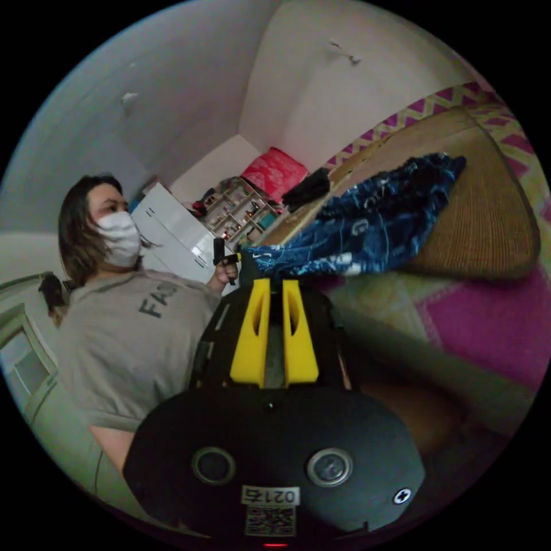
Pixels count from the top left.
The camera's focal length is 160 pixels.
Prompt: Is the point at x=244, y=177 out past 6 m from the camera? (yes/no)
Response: no

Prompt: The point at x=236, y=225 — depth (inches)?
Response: 122 in

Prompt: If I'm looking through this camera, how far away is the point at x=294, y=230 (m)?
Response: 0.89 m

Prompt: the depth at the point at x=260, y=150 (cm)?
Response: 288 cm

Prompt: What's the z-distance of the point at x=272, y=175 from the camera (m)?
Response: 2.69 m

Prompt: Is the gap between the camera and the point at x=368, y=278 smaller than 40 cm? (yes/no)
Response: yes

